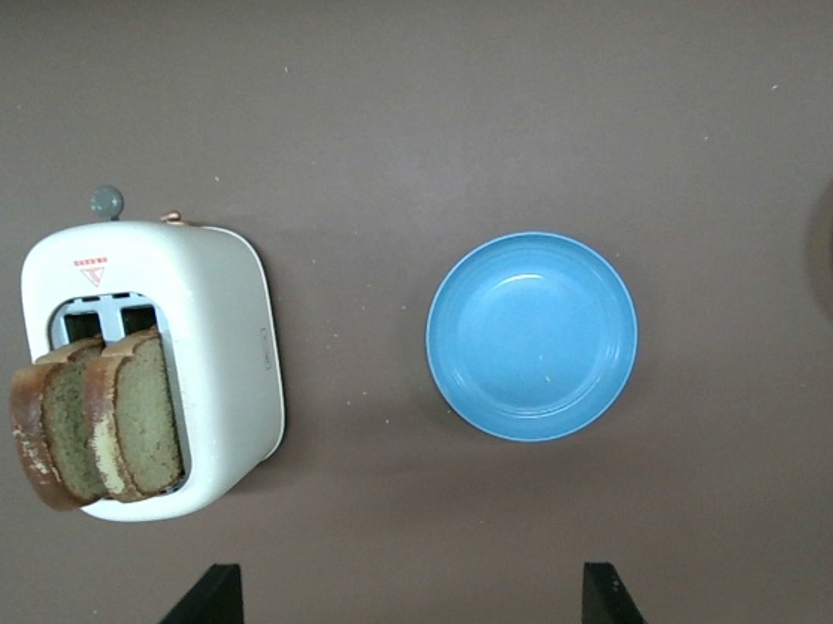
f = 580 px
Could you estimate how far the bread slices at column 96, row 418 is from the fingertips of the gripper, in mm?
Estimated at 276 millimeters.
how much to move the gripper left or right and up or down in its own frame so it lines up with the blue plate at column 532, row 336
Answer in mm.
Move 88 millimeters to the right and 47 millimeters up.
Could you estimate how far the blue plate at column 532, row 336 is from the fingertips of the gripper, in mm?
Estimated at 414 millimeters.
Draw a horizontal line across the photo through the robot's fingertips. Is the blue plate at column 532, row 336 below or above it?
The blue plate at column 532, row 336 appears above the robot's fingertips in the photo.
